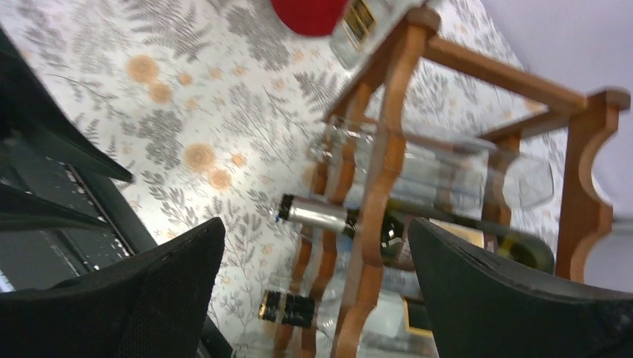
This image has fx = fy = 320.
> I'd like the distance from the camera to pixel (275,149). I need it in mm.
482 mm
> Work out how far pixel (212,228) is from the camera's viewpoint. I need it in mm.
128 mm
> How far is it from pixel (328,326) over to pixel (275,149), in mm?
265 mm
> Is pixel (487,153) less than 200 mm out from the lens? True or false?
false
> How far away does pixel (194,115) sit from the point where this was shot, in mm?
459 mm
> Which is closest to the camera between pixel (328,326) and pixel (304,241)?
pixel (328,326)
